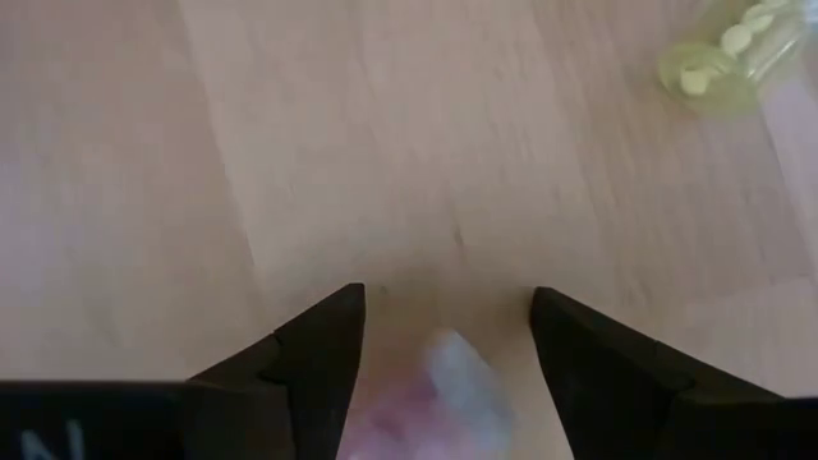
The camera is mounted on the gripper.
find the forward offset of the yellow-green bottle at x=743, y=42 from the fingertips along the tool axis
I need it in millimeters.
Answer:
approx. 12 millimeters
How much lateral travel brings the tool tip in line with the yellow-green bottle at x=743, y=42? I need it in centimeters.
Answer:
6.9 centimeters to the right
